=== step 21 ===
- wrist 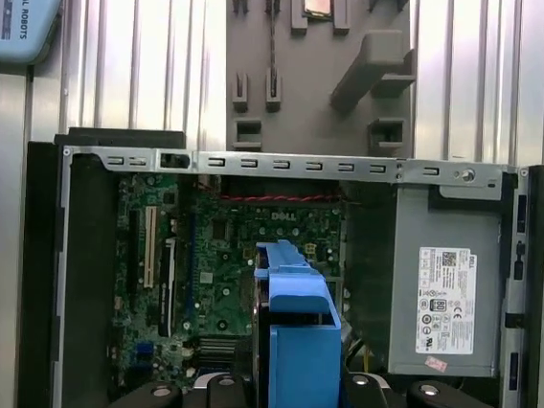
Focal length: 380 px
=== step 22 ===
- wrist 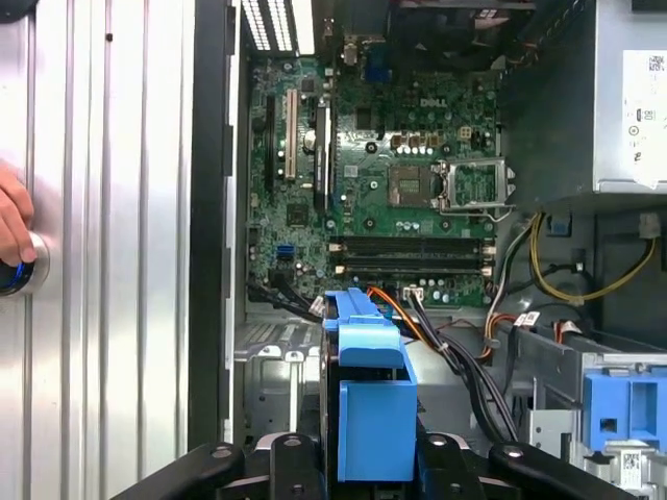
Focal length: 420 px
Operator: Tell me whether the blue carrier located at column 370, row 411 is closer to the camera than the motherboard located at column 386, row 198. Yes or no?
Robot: Yes.
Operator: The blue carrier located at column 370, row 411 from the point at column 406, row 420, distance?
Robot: 1 cm.
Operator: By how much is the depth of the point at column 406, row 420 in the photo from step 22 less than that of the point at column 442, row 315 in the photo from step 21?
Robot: 17 cm.
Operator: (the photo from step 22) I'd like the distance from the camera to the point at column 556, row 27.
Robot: 31 cm.
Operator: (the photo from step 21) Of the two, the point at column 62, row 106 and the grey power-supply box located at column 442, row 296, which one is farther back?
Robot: The point at column 62, row 106.
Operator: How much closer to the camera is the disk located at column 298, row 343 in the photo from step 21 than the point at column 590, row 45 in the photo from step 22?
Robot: 17 cm.
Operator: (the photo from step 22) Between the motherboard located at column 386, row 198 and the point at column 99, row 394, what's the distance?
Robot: 36 cm.
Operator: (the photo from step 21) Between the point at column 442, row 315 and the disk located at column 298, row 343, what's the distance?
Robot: 21 cm.
